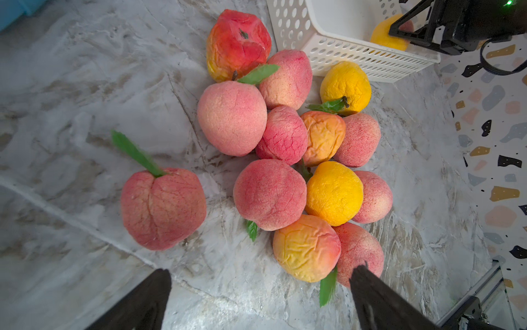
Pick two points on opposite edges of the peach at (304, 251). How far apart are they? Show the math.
Physical span ≈ 6.3 cm
Edges: (281, 266), (335, 232)
Apparent span = √((335 − 281)² + (266 − 232)²) = 64 px
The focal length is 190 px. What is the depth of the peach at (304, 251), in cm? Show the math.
Distance from the camera = focal length × physical span / apparent span = 190 × 6.3 / 64 = 18.7 cm
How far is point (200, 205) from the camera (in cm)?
15.7
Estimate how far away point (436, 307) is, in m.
0.363
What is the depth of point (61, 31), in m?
0.169
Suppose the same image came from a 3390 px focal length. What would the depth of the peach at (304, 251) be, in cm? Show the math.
Distance from the camera = focal length × physical span / apparent span = 3390 × 6.3 / 64 = 333.7 cm
